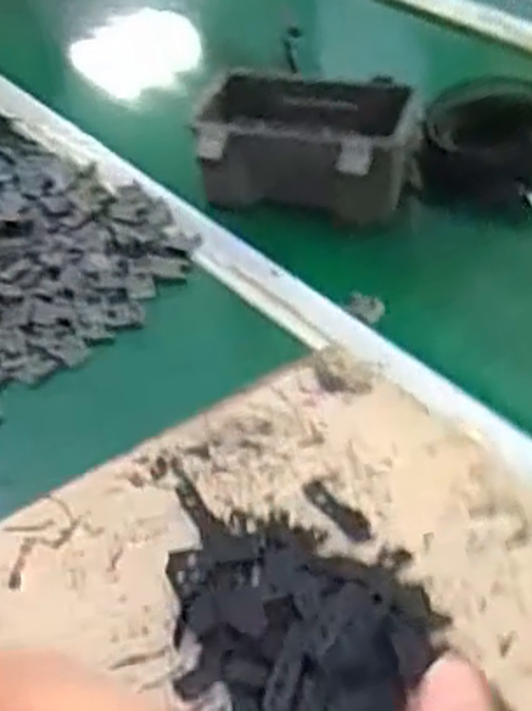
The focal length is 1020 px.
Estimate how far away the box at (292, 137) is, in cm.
82.9
